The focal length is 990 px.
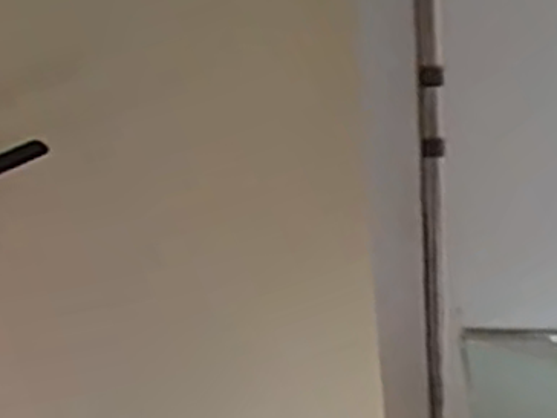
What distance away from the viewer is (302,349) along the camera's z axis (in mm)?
1114

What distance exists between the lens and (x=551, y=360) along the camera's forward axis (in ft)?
1.026

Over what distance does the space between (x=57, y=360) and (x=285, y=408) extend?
0.270 m

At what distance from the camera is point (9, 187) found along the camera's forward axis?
91.1cm

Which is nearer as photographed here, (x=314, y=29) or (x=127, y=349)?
(x=314, y=29)

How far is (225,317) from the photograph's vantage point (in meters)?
1.055

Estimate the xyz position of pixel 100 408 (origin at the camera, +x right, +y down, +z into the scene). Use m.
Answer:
(-0.199, 0.223, 1.125)

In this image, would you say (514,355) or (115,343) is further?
(115,343)

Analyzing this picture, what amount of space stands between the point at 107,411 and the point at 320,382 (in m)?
0.245

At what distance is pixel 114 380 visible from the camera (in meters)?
1.102

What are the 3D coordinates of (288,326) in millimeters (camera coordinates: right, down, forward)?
(11, 128, 1078)

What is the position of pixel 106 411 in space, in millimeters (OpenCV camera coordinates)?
(-193, 227, 1129)

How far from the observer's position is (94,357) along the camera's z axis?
3.543 feet

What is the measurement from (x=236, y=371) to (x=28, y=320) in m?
0.236

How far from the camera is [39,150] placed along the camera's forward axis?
3.003 ft

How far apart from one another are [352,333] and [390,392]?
0.726 m

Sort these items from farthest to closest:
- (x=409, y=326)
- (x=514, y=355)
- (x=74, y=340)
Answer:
(x=74, y=340)
(x=409, y=326)
(x=514, y=355)

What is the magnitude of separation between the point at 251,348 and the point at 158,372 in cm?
10.7

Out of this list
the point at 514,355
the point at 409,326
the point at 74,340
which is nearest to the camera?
the point at 514,355

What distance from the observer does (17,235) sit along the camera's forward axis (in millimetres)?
956

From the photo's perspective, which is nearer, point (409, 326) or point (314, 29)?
point (409, 326)

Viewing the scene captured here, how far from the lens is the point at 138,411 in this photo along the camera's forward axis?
113.4 centimetres

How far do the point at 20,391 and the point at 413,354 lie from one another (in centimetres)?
81.3
